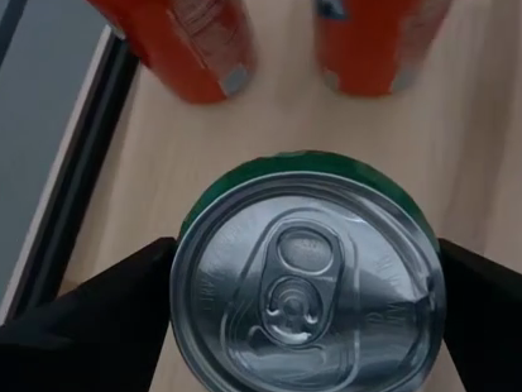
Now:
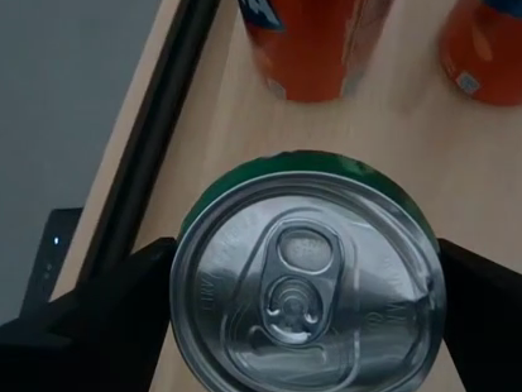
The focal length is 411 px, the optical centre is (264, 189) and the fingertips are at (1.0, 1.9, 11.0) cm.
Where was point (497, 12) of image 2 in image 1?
[329, 18]
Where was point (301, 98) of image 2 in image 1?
[196, 100]
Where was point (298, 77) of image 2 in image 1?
[187, 83]
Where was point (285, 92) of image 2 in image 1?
[182, 96]
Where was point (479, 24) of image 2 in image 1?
[324, 29]
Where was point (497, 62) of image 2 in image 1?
[342, 57]
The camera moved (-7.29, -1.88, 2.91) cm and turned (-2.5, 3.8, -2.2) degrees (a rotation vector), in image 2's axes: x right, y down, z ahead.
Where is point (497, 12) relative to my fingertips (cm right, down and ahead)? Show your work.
Match in image 1: (329, 18)
Lens distortion: small
With the camera's turn undone = (329, 18) rotated by (2.5, -3.8, 2.2) degrees = (309, 0)
Parallax in x = 309 - 497 = -188 px
Pixels from centre = 309 - 264 = 45 px
Depth = (focal length * move right - pixels from centre * move ahead) / parallax = (411 * (-7.29) - 45 * 2.91) / (-188) = (-2996.19 - 130.95) / (-188) = -3127.14 / (-188) = 16.6 cm
Right of the camera: about 9.5 cm
Down from the camera: about -7.3 cm
From the fingertips = (right, down, depth) - fingertips = (9.5, -7.3, 16.6) - (1.0, 1.9, 11.0) = (8.5, -9.2, 5.6) cm
Between the fingers? no
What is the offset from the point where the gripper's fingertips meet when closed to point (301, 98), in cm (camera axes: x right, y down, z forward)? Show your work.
Match in image 1: (196, 100)
Lens distortion: small
With the camera's turn undone = (196, 100) rotated by (2.5, -3.8, 2.2) degrees = (171, 77)
Parallax in x = 171 - 301 = -130 px
Pixels from centre = 171 - 264 = -93 px
Depth = (focal length * move right - pixels from centre * move ahead) / parallax = (411 * (-7.29) - (-93) * 2.91) / (-130) = (-2996.19 - (-270.63)) / (-130) = -2725.56 / (-130) = 21.0 cm
Right of the camera = (x - centre x) * depth / focal length = (301 - 264) * 21.0 / 411 = 1.9 cm
Down from the camera = (y - centre y) * depth / focal length = (98 - 189) * 21.0 / 411 = -4.6 cm
From the fingertips = (right, down, depth) - fingertips = (1.9, -4.6, 21.0) - (1.0, 1.9, 11.0) = (0.9, -6.5, 10.0) cm
Between the fingers? no
